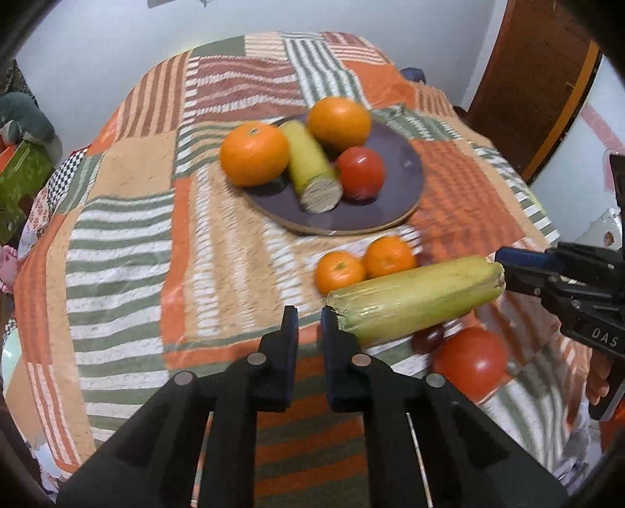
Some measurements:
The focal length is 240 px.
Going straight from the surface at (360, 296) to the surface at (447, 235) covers 127 millimeters.
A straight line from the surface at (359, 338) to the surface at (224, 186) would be 186 millimeters long.
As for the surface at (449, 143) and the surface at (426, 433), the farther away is the surface at (449, 143).
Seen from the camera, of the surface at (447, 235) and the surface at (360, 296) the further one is the surface at (447, 235).
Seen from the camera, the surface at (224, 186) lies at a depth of 217 millimeters.
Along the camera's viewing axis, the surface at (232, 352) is 146 millimeters out.
